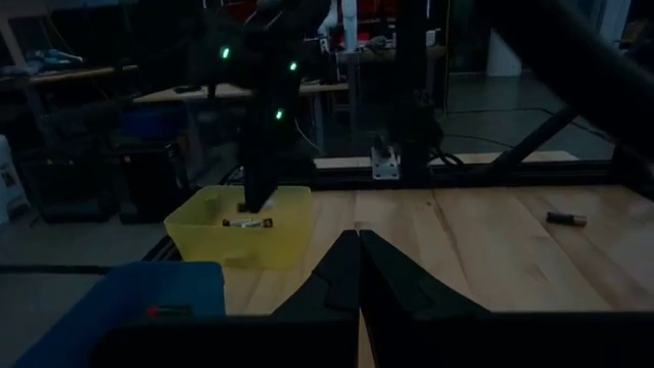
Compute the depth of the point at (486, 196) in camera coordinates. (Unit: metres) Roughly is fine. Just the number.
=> 0.58
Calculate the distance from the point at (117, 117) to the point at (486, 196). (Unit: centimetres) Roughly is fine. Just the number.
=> 358
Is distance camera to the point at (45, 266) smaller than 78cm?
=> No.
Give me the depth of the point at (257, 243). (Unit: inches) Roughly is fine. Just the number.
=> 17
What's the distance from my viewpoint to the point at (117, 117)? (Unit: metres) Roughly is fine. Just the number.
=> 3.19
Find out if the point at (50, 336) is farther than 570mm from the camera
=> No.
